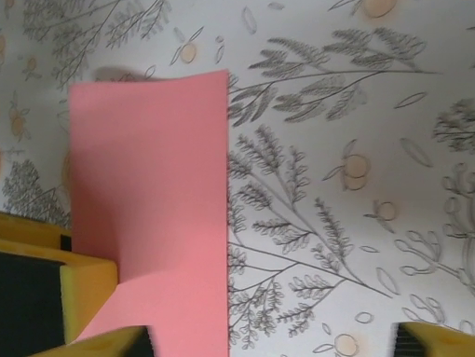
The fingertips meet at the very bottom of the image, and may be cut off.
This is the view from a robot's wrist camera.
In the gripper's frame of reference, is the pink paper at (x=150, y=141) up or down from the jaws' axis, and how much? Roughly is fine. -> Up by 22 millimetres
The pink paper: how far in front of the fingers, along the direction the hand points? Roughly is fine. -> About 110 millimetres
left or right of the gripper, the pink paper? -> Left
